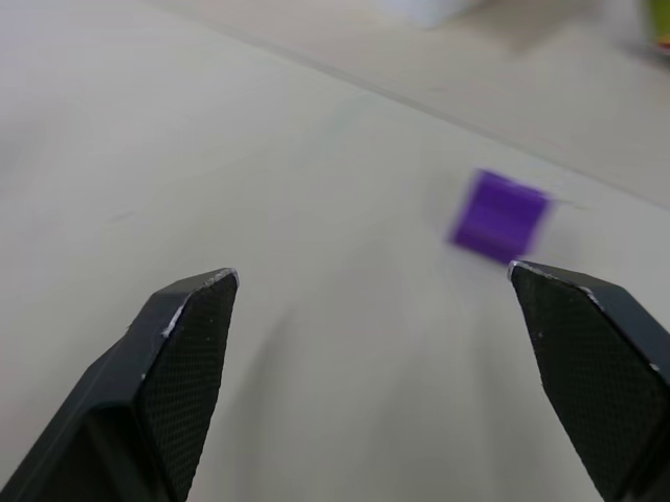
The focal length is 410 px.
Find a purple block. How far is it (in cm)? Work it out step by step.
Pixel: (500, 213)
Opposite edges: (485, 256), (516, 182)
Span in pixels = √((516 − 485)² + (256 − 182)²) = 80 px
Actual span ≈ 3.3 cm
Depth = focal length × actual span ÷ span in pixels = 410 × 3.3 ÷ 80 = 16.9 cm
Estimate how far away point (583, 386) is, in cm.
7.2
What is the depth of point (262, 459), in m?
0.108
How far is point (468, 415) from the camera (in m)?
0.107
